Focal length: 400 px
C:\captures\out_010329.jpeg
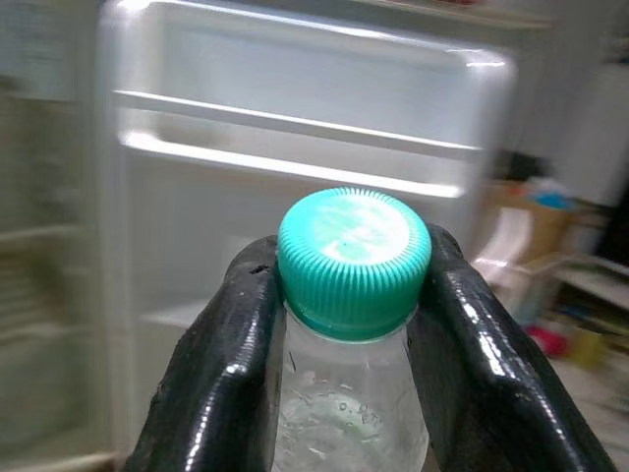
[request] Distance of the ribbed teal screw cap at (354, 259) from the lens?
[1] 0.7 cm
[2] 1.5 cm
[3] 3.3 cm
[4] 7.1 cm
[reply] [4]
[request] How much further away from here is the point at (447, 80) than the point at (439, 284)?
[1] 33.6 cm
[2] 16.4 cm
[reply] [1]
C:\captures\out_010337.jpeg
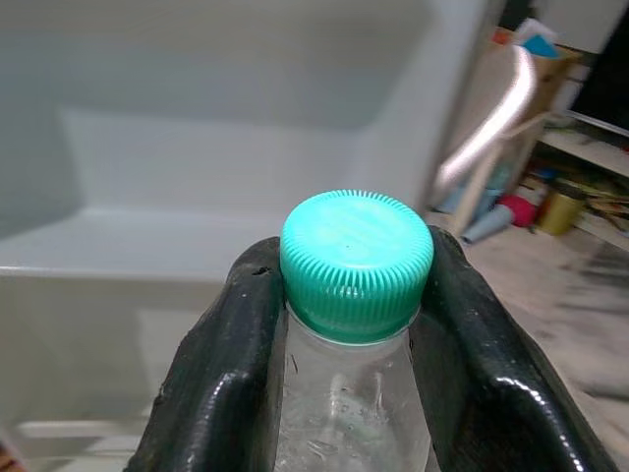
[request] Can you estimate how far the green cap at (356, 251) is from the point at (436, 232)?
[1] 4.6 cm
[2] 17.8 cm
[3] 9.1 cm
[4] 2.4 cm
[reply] [4]
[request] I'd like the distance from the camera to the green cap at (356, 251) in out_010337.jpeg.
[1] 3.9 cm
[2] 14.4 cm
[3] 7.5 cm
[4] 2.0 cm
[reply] [3]
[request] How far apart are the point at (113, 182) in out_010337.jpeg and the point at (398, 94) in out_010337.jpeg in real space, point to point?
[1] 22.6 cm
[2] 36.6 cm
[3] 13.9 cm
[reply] [1]
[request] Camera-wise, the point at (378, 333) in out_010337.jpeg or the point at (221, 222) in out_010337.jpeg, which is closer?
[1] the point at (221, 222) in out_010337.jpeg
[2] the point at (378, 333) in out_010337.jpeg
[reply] [2]
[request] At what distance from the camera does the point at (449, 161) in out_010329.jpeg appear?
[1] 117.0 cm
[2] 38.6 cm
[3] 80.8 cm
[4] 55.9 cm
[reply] [2]
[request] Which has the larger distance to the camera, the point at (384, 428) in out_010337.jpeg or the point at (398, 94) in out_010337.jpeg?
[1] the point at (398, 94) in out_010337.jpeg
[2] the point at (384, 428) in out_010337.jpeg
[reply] [1]
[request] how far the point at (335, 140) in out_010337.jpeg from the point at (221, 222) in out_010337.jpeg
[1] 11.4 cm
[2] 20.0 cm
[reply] [1]
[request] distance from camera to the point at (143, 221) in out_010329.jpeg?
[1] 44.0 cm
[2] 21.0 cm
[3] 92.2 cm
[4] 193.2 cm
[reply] [1]
